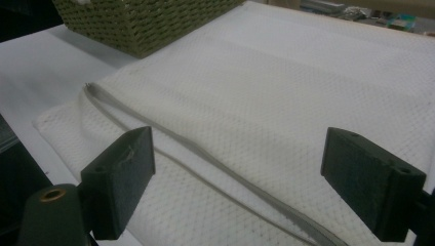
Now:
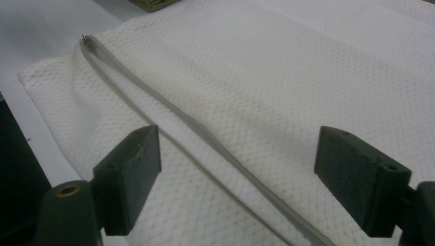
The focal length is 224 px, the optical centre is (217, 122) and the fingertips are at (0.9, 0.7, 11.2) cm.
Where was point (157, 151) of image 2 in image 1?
[150, 153]
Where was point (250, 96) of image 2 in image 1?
[230, 114]
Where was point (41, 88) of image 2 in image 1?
[53, 130]
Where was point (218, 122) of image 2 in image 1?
[206, 137]
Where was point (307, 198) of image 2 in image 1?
[298, 193]
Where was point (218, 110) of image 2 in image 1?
[205, 128]
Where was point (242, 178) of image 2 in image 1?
[231, 180]
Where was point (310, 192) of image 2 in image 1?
[300, 188]
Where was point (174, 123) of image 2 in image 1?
[170, 144]
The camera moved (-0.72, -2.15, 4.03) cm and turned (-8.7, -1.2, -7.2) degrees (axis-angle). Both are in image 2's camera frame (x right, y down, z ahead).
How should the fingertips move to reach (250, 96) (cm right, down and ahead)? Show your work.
In image 1: (230, 114)
Lens distortion: small, but there's too little parallax to triangulate reliably
Depth ≈ 22.7 cm
Right of the camera = (x − centre x) × depth ÷ focal length = (250 − 217) × 22.7 ÷ 224 = 3.3 cm
Down from the camera = (y − centre y) × depth ÷ focal length = (96 − 122) × 22.7 ÷ 224 = -2.6 cm
From the fingertips = (right, down, depth) − fingertips = (3.3, -2.6, 22.7) − (0.9, 0.7, 11.2) = (2.4, -3.3, 11.5) cm
Between the fingers? no
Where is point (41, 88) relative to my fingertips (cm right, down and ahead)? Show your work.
In image 1: (53, 130)
Lens distortion: small
With the camera's turn undone = (53, 130) rotated by (8.7, 1.2, 7.2) degrees = (60, 76)
Shift in x = 60 − 41 = 19 px
Pixels from centre = 60 − 217 = -157 px
Depth = (focal length × move right − pixels from centre × move ahead) ÷ shift = (224 × (-0.72) − (-157) × 4.03) ÷ 19 = (-161.28 − (-632.71)) ÷ 19 = 471.43 ÷ 19 = 24.8 cm
Right of the camera ≈ -19.7 cm
Down from the camera ≈ -3.8 cm
From the fingertips = (right, down, depth) − fingertips = (-19.7, -3.8, 24.8) − (0.9, 0.7, 11.2) = (-20.6, -4.5, 13.6) cm
Between the fingers? no
